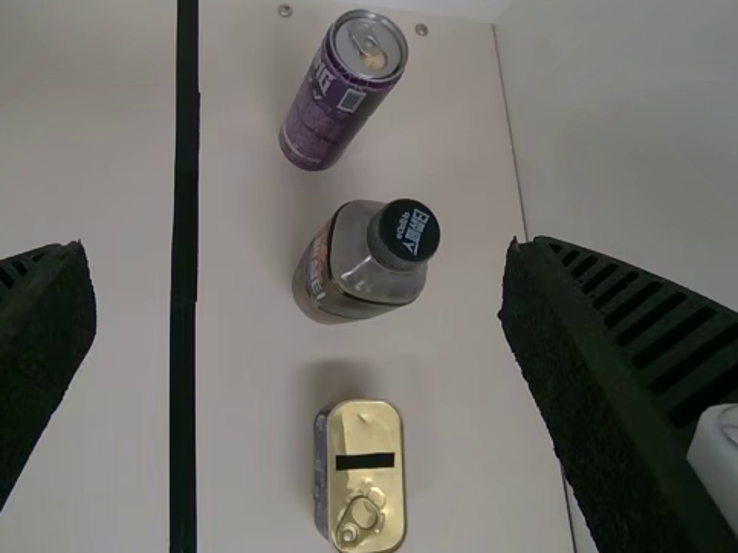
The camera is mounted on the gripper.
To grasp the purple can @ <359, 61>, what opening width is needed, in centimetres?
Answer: 5.3 centimetres
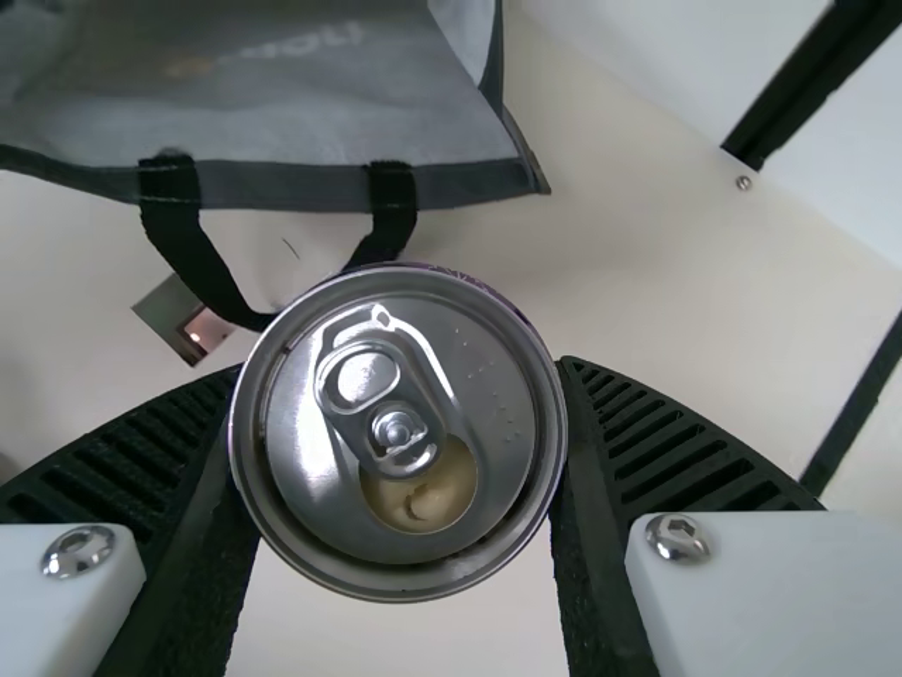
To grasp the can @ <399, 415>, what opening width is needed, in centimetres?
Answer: 5.5 centimetres
